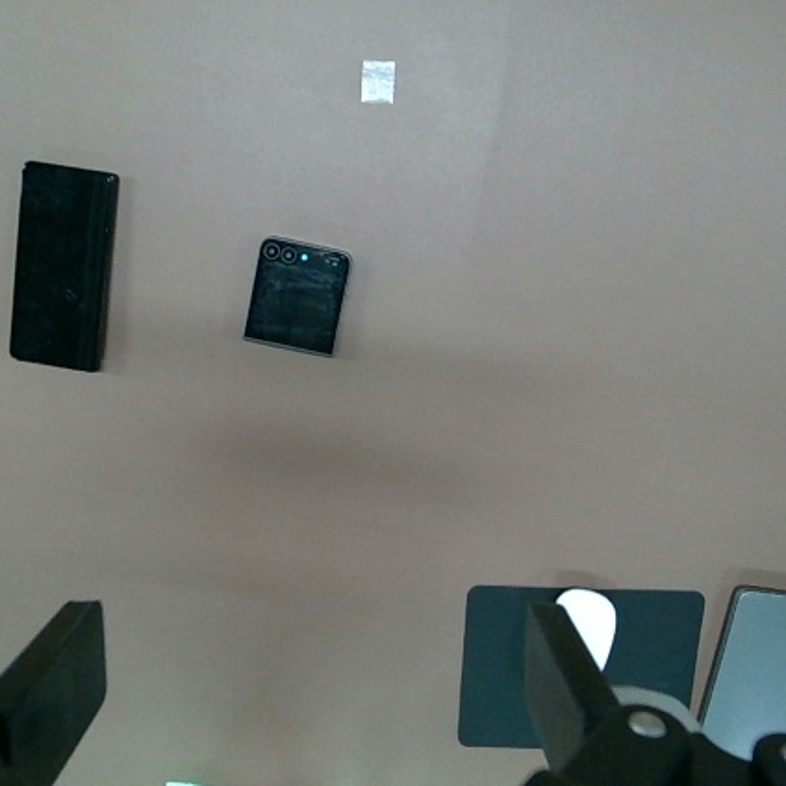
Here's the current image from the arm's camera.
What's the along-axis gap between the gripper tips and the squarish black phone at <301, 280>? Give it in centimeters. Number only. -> 40.6
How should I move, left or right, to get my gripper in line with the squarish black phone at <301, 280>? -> left
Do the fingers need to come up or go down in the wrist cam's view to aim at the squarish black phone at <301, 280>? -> up
